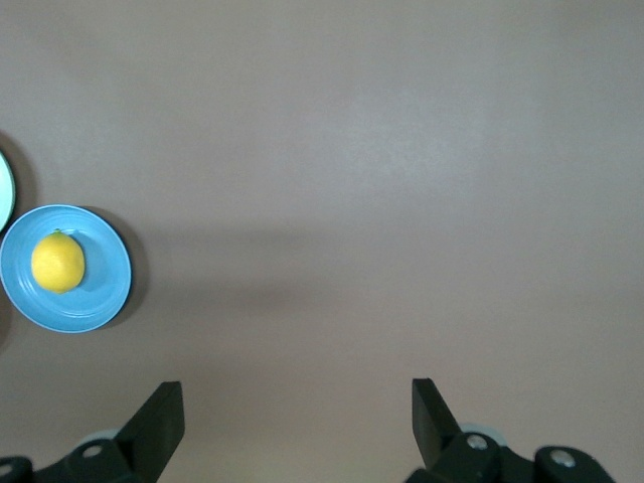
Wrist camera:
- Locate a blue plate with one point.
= x=100, y=293
